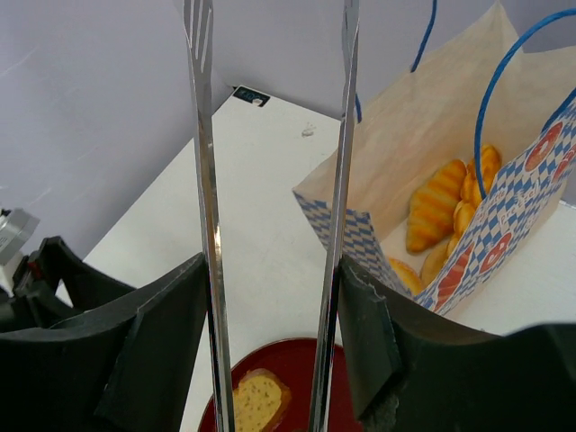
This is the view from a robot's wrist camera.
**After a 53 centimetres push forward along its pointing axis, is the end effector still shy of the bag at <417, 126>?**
no

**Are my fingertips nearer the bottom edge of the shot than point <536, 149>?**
yes

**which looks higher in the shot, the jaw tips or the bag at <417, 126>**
the bag at <417, 126>

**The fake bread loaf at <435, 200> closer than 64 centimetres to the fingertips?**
yes

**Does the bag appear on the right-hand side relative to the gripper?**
yes

